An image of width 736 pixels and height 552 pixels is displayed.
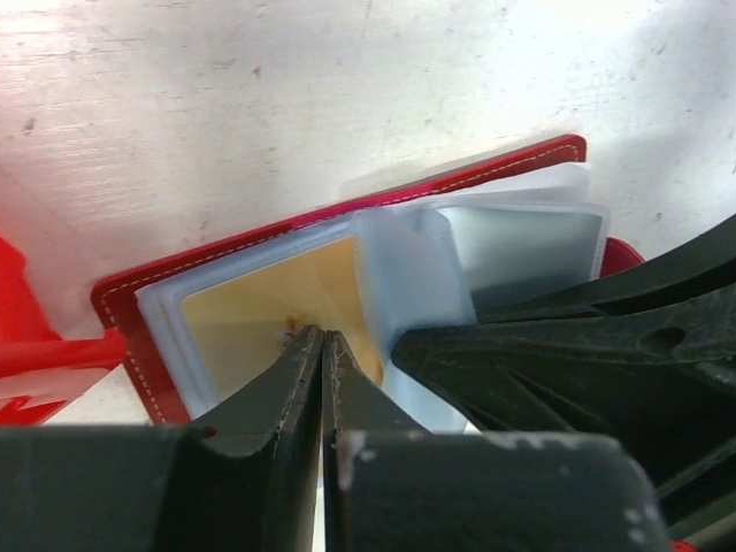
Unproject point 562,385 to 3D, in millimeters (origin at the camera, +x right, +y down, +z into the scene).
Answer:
(54, 31, 142)

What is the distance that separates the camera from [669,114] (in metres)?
0.18

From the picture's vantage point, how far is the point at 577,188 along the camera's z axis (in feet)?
0.56

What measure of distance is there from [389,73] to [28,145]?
0.303ft

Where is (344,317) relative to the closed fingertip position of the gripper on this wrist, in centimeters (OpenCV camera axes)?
(0.6, -0.5, 1.1)

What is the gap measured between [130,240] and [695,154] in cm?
20.3

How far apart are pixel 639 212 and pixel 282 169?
0.14m

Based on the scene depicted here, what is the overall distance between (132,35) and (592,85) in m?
0.14

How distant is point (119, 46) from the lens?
110 millimetres

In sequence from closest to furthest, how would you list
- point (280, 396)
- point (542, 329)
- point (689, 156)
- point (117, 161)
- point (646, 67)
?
1. point (280, 396)
2. point (117, 161)
3. point (542, 329)
4. point (646, 67)
5. point (689, 156)

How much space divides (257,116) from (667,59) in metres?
0.14

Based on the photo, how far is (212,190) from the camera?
0.13 meters

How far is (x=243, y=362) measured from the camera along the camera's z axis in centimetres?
15.1

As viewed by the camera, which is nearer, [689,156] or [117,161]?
[117,161]

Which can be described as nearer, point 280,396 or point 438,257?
point 280,396

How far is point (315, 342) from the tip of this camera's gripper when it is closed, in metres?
0.02

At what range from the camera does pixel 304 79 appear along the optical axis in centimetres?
12.9

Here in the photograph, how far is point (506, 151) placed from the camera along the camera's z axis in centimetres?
16.3

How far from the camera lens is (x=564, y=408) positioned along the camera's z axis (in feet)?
0.47

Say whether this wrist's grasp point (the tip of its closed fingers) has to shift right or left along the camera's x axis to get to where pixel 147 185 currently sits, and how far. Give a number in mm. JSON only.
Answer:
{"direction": "left", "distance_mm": 43}

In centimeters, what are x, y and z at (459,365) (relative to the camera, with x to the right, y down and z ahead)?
(2.8, 2.7, 15.5)

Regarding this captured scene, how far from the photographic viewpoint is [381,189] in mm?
152

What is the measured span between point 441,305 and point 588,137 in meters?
0.08

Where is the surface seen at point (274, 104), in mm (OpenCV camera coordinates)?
(-25, -45, 129)

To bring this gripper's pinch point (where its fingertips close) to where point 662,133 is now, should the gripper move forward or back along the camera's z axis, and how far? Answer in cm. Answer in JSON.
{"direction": "forward", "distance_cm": 3.6}

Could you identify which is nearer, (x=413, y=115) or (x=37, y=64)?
(x=37, y=64)

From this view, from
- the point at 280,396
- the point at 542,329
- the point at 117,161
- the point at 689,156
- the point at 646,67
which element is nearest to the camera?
the point at 280,396
